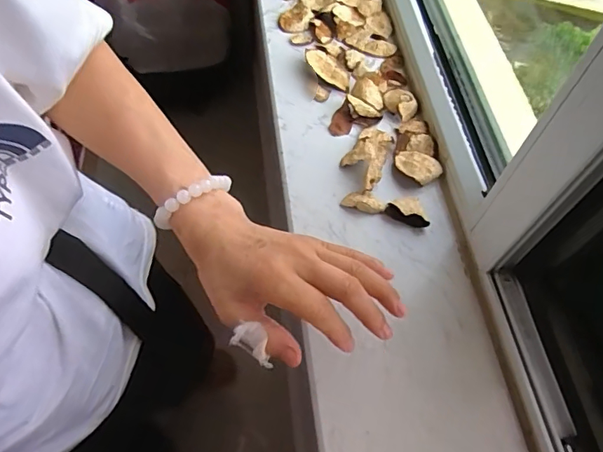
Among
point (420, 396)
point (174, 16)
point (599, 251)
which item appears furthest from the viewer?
point (174, 16)

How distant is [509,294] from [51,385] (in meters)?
0.374

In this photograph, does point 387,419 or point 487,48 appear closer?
point 387,419

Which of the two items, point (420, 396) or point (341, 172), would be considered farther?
point (341, 172)

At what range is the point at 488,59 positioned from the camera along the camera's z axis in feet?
2.074

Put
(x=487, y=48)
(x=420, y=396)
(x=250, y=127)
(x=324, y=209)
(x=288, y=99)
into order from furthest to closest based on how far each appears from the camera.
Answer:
(x=250, y=127)
(x=487, y=48)
(x=288, y=99)
(x=324, y=209)
(x=420, y=396)

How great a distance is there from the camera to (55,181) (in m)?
0.349

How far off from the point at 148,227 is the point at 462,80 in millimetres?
383

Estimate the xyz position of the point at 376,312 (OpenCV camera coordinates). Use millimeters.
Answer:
(51, 58, 317)

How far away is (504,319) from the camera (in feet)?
1.256

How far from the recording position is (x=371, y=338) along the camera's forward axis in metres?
0.375

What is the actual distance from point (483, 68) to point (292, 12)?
27.0 cm

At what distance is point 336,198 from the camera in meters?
0.444

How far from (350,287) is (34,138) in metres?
0.218

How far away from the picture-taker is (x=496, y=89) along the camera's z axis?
59.9 cm

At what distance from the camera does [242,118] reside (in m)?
1.793

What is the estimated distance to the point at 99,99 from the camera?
36.3cm

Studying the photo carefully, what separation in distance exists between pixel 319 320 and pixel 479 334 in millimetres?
159

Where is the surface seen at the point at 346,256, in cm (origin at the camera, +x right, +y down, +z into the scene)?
(3.2, 2.1, 33.1)

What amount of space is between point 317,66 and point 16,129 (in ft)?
1.023

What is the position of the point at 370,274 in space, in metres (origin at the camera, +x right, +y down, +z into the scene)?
(0.049, 0.034, 0.329)

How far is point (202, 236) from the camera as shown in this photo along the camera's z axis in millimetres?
351

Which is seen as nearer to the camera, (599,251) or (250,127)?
(599,251)
